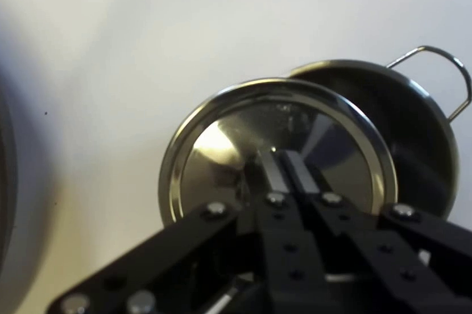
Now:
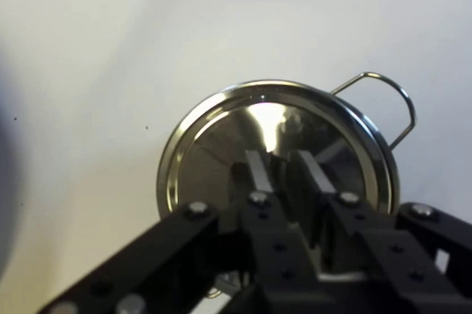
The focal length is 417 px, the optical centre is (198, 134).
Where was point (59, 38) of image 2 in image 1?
[93, 26]
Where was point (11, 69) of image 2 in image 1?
[40, 61]
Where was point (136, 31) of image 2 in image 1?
[178, 18]
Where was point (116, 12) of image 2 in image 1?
out of view
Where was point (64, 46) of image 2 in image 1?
[99, 36]
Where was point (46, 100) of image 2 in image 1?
[80, 93]
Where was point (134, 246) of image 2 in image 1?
on the gripper
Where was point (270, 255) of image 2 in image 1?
on the gripper
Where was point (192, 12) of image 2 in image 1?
out of view
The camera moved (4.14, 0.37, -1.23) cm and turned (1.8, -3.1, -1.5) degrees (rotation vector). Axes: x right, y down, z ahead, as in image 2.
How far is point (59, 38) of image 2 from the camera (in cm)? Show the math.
Same point in image 1: (93, 26)
Lens distortion: small
Corrected for the turn = (93, 26) rotated by (-1.8, 3.1, 1.5) degrees = (120, 39)
Parallax in x = 120 − 59 = 61 px
Pixels from centre = 120 − 198 = -78 px
Depth = (focal length × move right − pixels from centre × move ahead) / parallax = (417 × 4.14 − (-78) × (-1.23)) / 61 = (1726.38 − 95.94) / 61 = 1630.44 / 61 = 26.7 cm
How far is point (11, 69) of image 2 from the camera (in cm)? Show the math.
Same point in image 1: (40, 61)
Lens distortion: small
Corrected for the turn = (40, 61) rotated by (-1.8, 3.1, 1.5) degrees = (68, 72)
Parallax in x = 68 − 11 = 57 px
Pixels from centre = 68 − 198 = -130 px
Depth = (focal length × move right − pixels from centre × move ahead) / parallax = (417 × 4.14 − (-130) × (-1.23)) / 57 = (1726.38 − 159.9) / 57 = 1566.48 / 57 = 27.5 cm
